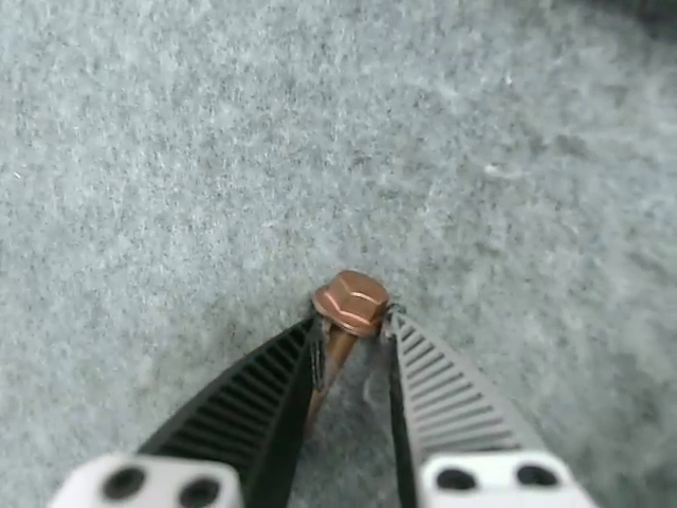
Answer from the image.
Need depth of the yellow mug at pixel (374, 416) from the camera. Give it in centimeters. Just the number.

Yellow mug not visible

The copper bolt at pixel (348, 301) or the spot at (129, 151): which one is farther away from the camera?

spot at (129, 151)

